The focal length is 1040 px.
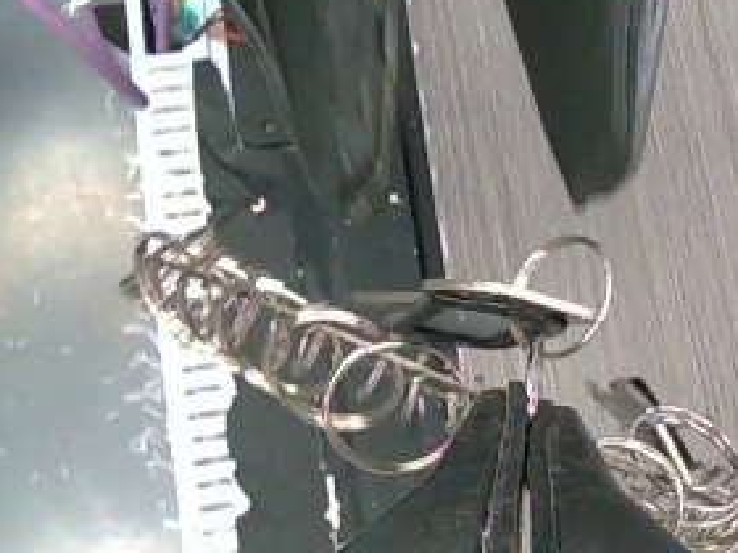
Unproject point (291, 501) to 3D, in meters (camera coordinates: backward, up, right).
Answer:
(-0.492, -0.105, -0.035)

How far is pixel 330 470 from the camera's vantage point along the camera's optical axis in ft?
1.62

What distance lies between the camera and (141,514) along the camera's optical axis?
49.2 cm

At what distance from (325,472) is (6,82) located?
248mm

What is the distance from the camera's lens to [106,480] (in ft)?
1.63

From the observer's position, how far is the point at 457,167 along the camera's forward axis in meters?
0.53

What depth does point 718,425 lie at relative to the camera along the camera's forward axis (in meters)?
0.50

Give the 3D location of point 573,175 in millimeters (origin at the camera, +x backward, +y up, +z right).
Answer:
(-169, 17, 34)

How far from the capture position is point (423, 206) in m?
0.53

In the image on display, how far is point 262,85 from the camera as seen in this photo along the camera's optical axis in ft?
1.76

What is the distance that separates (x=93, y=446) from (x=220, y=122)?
0.17 m

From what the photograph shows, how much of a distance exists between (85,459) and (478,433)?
405 millimetres

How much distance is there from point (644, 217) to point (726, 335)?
7.5cm

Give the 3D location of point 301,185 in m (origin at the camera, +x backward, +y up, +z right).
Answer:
(-0.526, 0.045, -0.032)

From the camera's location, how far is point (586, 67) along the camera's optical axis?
0.534 ft

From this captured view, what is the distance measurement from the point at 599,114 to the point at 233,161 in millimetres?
382

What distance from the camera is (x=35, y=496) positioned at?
495mm
